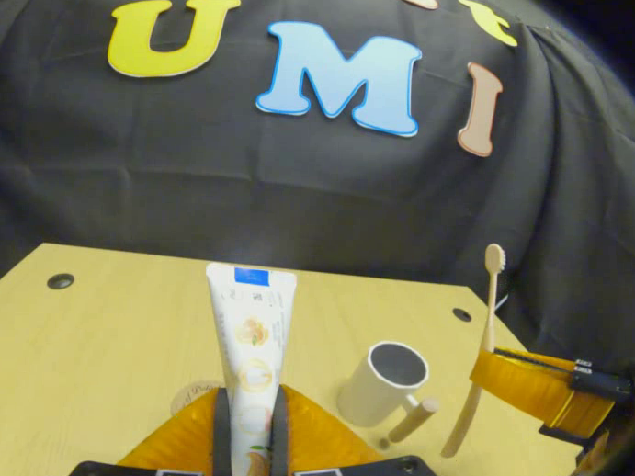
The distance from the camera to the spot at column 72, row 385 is 235 mm.
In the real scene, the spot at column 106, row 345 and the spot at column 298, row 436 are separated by 408 mm, point to point.
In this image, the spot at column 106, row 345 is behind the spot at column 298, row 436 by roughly 245 mm.
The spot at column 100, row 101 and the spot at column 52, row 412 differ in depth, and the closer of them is the spot at column 52, row 412.
